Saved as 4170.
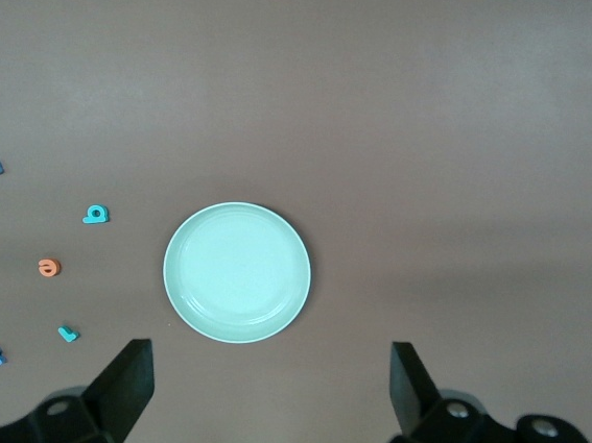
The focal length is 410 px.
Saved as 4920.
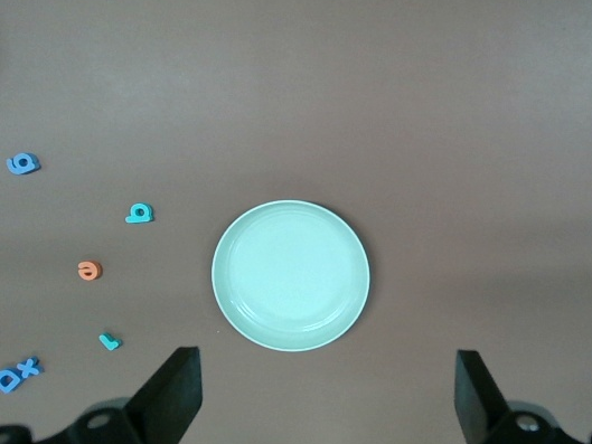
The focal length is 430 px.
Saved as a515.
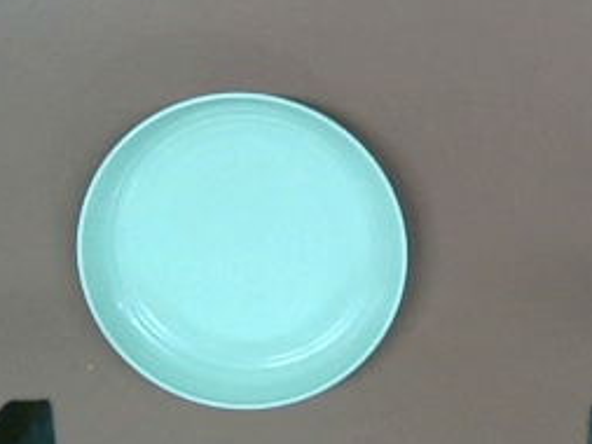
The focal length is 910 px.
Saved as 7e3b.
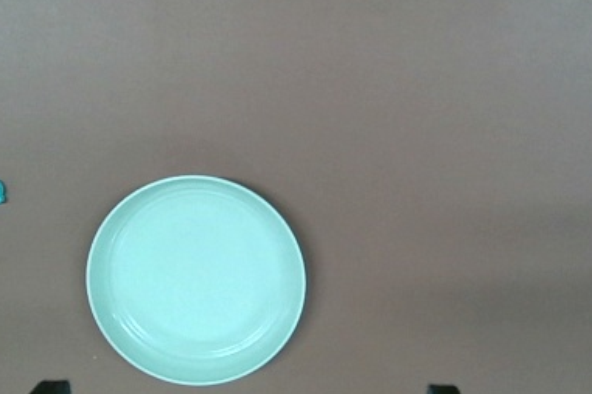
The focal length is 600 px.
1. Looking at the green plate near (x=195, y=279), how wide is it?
20.1 cm
